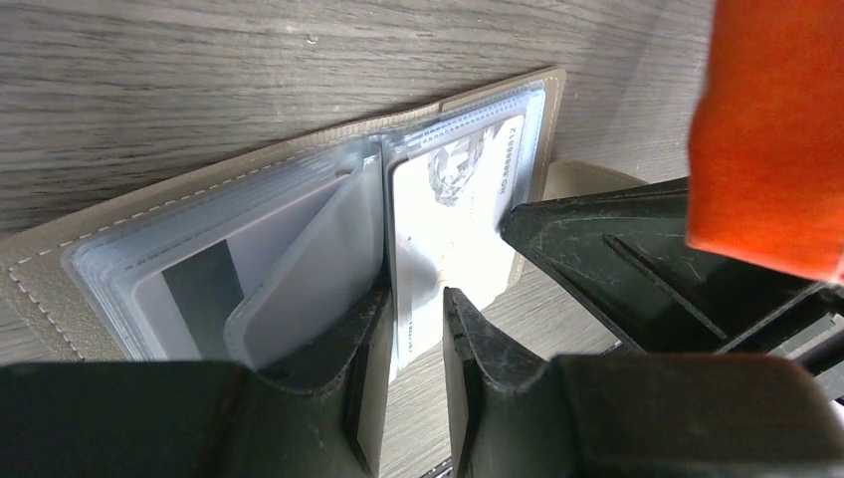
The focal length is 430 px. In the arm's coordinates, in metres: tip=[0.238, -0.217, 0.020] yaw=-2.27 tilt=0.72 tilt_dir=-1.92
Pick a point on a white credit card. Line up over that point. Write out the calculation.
White credit card: pixel (455, 178)
Spot straight below the gripper: (414, 293)
Offset right in the picture ≈ 0.014 m
Offset up in the picture ≈ 0.041 m
Picture right, in the arm's axes = (cos(yaw), sin(yaw)) = (cos(-2.27), sin(-2.27)) = (-0.644, -0.765)
Picture up, in the arm's axes = (-sin(yaw), cos(yaw)) = (0.765, -0.644)
Move = offset right × picture right + offset up × picture up = 0.014 × (-0.644, -0.765) + 0.041 × (0.765, -0.644) = (0.022, -0.037) m
New position = tip + move = (0.238, -0.217) + (0.022, -0.037) = (0.260, -0.254) m
Length of the move = √(0.022² + (-0.037)²) = 0.043 m
Lined up before moving (within 0.02 m)? 0.043 ≥ 0.02, so no
